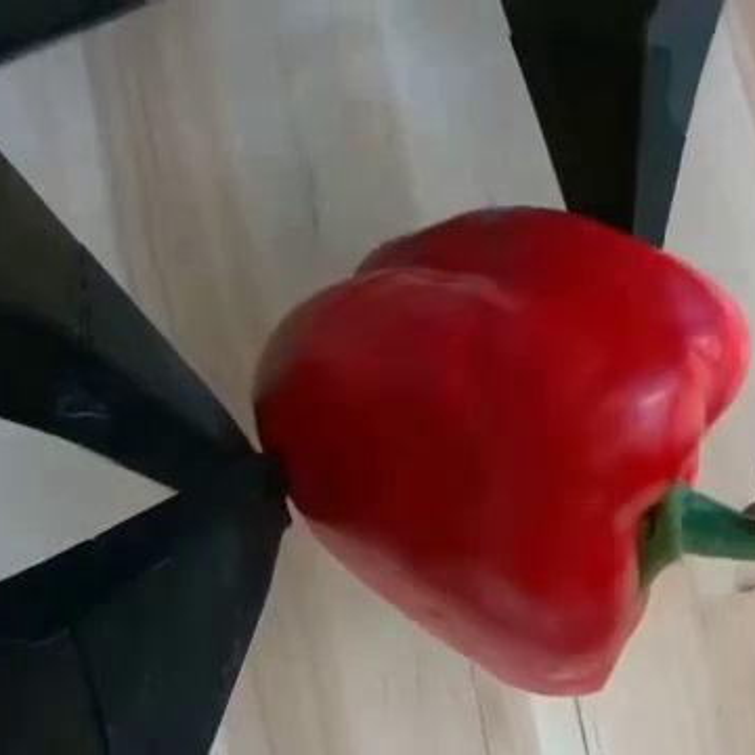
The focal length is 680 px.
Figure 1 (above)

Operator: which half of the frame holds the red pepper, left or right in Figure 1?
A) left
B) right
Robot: B) right
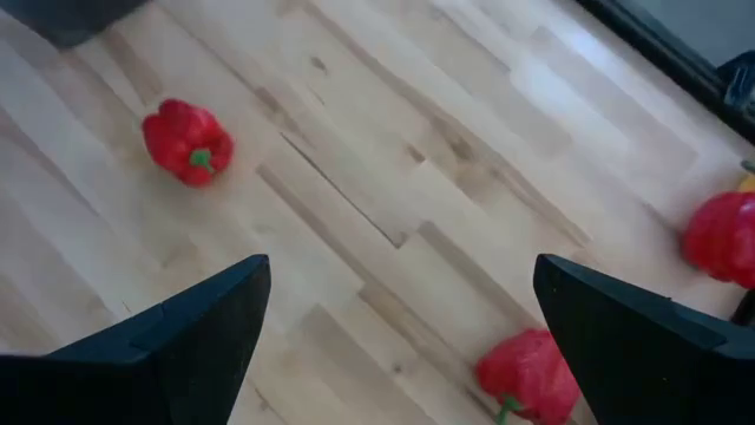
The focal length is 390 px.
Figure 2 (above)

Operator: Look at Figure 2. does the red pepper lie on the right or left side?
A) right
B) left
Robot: B) left
